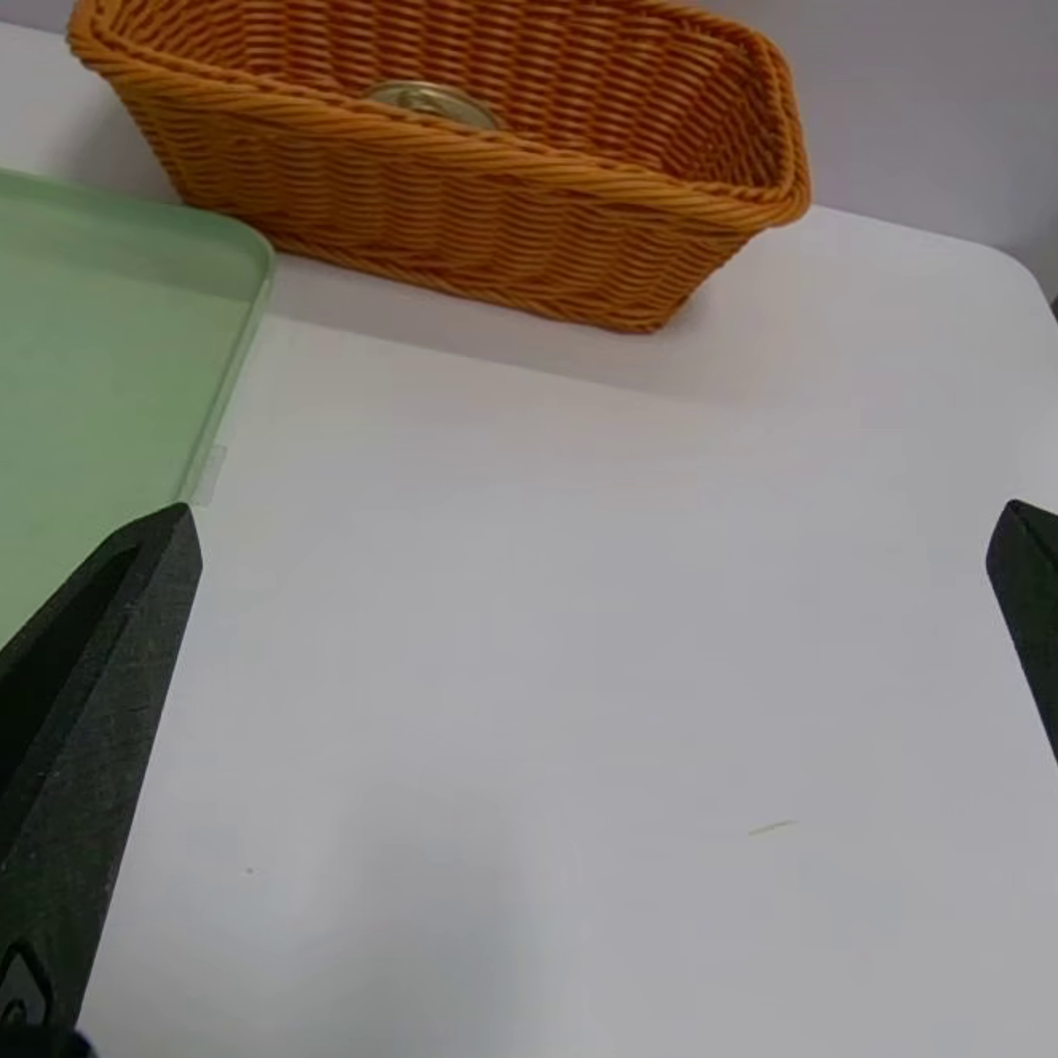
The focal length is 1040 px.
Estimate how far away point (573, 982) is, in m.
0.271
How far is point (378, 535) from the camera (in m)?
0.360
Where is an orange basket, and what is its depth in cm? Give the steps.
Pixel: (567, 213)
Edge pixels: (165, 165), (806, 165)
Span in the image = 806 - 165 = 641 px
Actual span ≈ 25.8 cm
Distance from the camera = focal length * actual span / span in the image = 1040 * 25.8 / 641 = 41.9 cm
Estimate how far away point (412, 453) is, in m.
0.390
